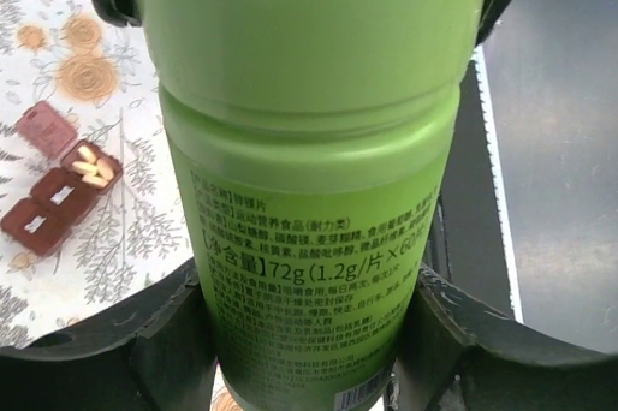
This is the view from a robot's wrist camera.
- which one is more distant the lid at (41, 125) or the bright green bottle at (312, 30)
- The lid.
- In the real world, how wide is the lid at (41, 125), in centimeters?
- Around 3.6 cm.
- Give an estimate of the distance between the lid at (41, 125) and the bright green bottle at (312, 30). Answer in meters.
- Around 0.329 m.
